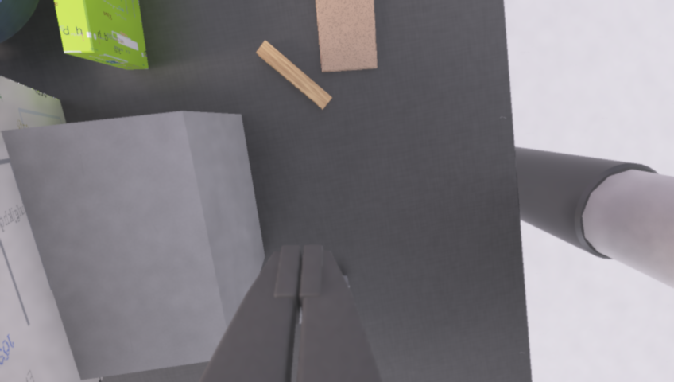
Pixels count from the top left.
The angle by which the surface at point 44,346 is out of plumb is 24 degrees.
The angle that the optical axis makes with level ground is 77 degrees.
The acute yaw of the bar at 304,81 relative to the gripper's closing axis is 40 degrees.
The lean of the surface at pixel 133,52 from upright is 0 degrees.
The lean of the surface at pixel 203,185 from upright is 0 degrees.
